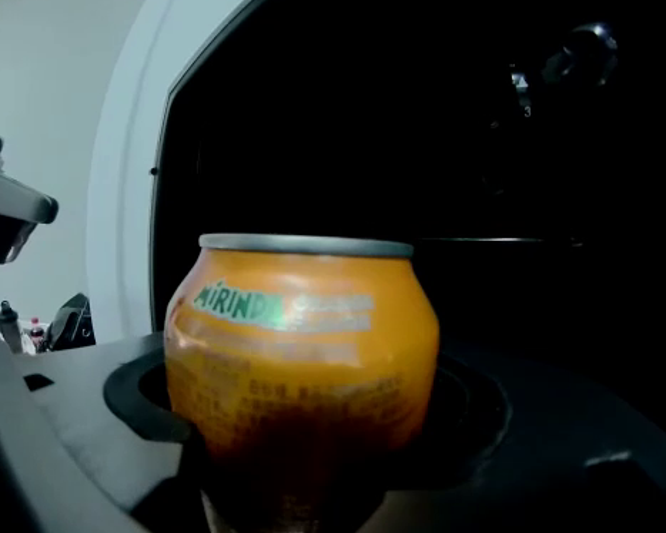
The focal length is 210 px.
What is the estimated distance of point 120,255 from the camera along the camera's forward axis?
41.6 cm

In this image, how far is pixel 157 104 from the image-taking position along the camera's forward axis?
0.38 meters

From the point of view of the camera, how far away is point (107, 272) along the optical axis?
1.320ft

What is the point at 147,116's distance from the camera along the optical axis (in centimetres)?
36.9

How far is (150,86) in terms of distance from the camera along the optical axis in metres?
0.35

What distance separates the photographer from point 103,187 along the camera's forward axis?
0.35m

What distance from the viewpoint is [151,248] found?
0.16 meters

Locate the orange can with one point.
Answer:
[297,342]

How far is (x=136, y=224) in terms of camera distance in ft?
1.40
